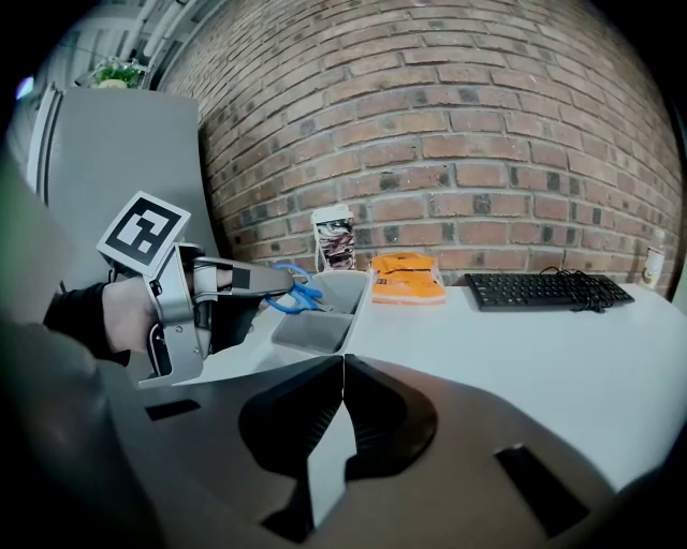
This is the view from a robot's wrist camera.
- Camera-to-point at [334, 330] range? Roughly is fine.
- ~0.19 meters
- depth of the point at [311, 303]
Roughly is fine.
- ~0.20 meters
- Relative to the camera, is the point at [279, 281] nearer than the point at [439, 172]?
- yes
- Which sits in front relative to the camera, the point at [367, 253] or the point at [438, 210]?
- the point at [438, 210]
